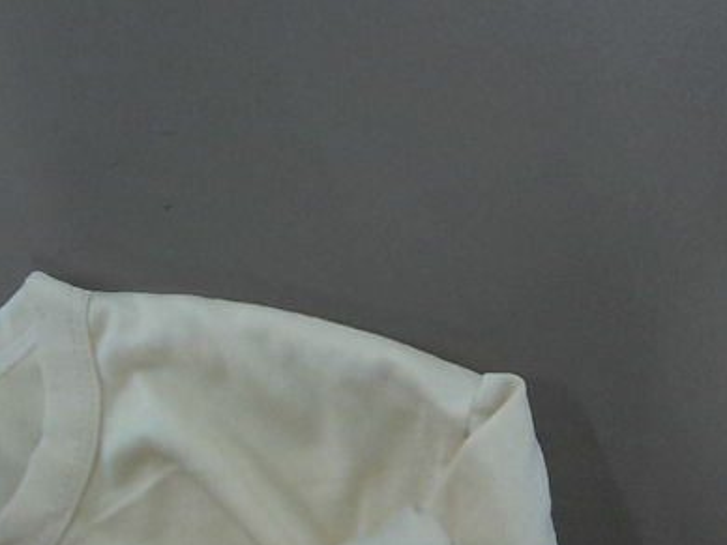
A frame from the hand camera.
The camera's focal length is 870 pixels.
The depth of the point at <332, 364> is 22.8 centimeters.
The point at <495, 336> sits 22.6 centimeters from the camera.
The z-distance from the camera to the point at <296, 163> is 23.9 centimeters.
